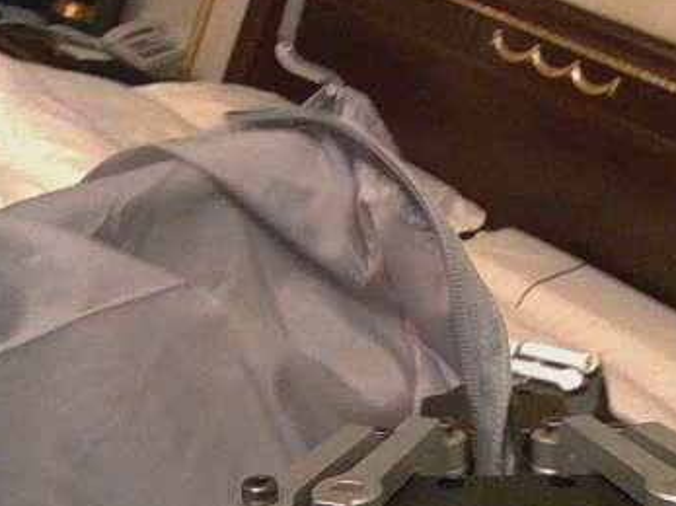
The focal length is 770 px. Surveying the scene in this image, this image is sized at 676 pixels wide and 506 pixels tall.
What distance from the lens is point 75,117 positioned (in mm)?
1368

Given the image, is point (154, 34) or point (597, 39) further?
point (154, 34)

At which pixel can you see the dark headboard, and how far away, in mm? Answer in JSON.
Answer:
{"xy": [661, 168], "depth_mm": 1631}

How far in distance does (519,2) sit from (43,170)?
1.158m

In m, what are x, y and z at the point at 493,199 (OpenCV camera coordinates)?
(0.390, -0.134, 1.884)

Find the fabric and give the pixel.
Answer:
[474, 362]

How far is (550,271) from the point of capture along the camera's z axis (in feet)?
4.882

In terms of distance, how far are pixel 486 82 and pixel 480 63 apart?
0.052 metres

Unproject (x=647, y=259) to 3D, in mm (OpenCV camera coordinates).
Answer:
(700, 16, 1662)

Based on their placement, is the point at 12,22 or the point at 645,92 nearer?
the point at 645,92

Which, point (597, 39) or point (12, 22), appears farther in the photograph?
point (12, 22)

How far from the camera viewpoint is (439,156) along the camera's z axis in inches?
77.50

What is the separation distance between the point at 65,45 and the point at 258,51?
1.687 feet

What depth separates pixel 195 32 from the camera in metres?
2.511

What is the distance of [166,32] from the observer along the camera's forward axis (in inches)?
94.32

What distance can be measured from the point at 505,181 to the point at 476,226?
14.0cm

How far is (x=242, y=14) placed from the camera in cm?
240.0

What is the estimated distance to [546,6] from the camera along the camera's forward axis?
1.762m

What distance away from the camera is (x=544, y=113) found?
178.7 cm
